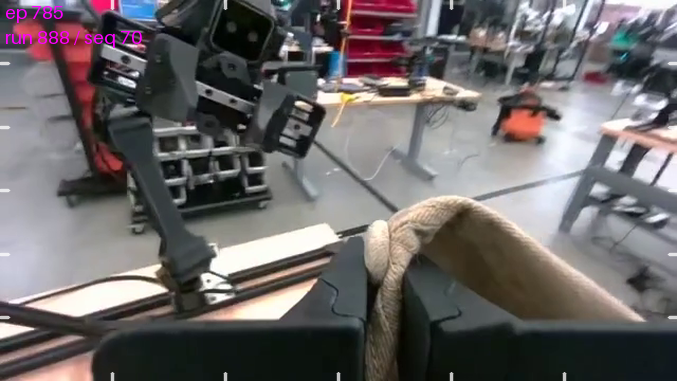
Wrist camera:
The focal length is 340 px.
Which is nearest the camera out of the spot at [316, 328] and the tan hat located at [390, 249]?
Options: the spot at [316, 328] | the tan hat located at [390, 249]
the spot at [316, 328]
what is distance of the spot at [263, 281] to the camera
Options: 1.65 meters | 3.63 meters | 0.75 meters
0.75 meters
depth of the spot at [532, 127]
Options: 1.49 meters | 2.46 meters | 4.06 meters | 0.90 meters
4.06 meters
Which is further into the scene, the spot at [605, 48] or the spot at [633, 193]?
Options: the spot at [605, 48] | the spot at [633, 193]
the spot at [605, 48]
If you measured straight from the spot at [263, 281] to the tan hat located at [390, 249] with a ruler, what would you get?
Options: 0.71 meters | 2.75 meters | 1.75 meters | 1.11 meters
0.71 meters
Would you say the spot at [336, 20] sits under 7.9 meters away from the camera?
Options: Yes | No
Yes
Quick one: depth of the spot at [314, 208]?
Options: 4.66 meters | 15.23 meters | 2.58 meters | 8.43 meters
2.58 meters
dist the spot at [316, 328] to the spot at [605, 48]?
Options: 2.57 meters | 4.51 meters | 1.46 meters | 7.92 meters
7.92 meters
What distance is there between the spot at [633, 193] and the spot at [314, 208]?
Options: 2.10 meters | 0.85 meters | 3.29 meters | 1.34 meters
2.10 meters
